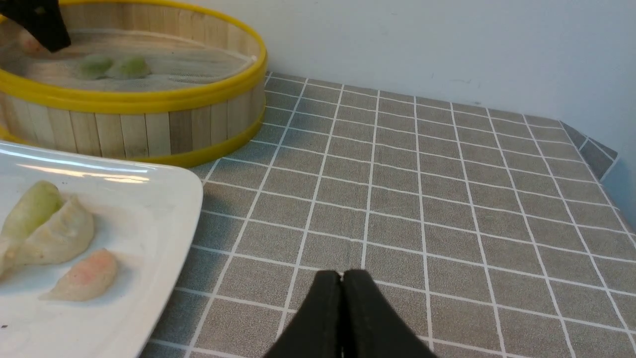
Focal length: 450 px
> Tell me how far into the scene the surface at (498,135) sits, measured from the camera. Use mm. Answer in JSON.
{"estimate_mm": 527}
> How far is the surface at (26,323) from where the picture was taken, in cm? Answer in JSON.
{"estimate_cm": 25.3}
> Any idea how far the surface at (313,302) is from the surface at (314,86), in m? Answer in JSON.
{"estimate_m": 0.509}
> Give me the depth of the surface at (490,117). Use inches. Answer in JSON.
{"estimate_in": 22.2}
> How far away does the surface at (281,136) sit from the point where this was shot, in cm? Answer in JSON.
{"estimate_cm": 46.4}
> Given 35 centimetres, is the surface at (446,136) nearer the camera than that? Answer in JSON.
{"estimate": false}
